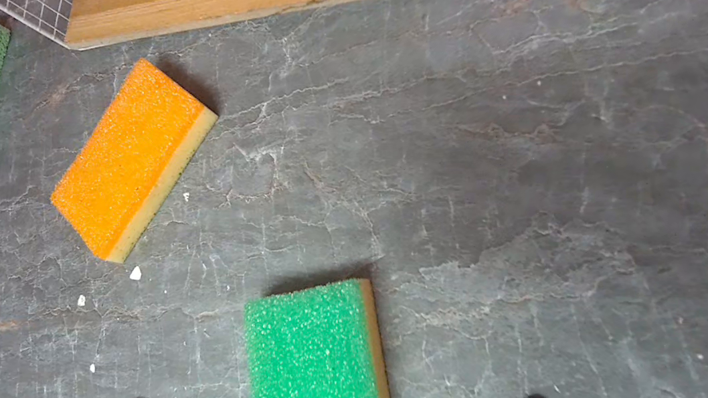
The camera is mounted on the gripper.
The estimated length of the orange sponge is 0.114 m.
